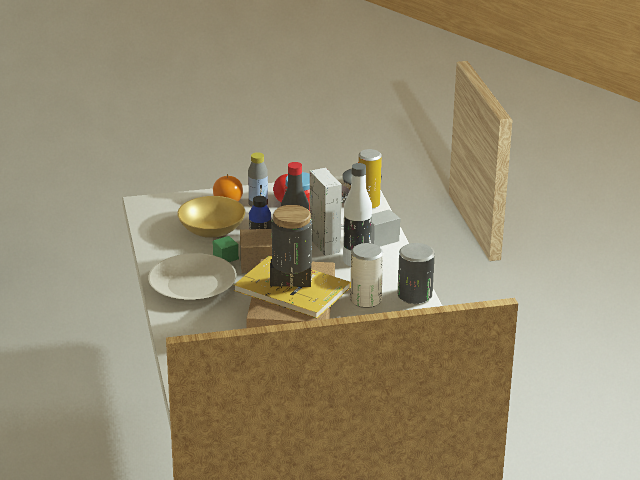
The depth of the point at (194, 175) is 5.24 metres.
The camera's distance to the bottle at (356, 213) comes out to 3.15 metres.
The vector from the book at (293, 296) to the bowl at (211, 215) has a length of 0.48 metres.
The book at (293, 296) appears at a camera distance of 2.99 metres.
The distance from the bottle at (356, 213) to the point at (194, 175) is 2.16 metres.
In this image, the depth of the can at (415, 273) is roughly 3.05 metres.
